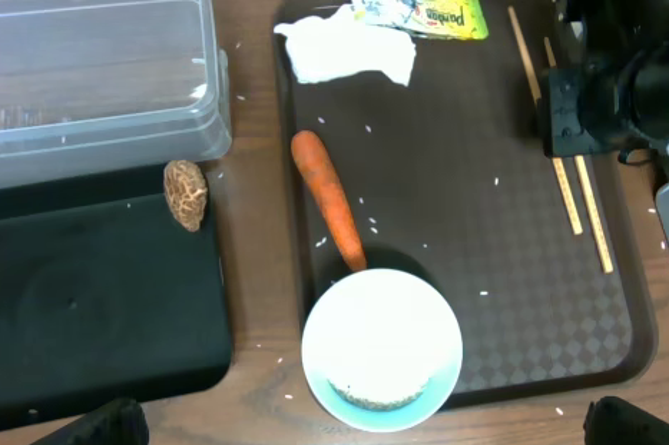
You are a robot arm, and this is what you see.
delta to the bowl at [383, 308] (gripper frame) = right 0.012 metres, down 0.130 metres, forward 0.249 metres
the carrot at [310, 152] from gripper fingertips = 0.332 metres
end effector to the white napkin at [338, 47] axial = 0.406 metres
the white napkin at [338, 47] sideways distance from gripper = left 0.028 metres
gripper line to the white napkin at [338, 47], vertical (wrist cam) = up 0.058 metres
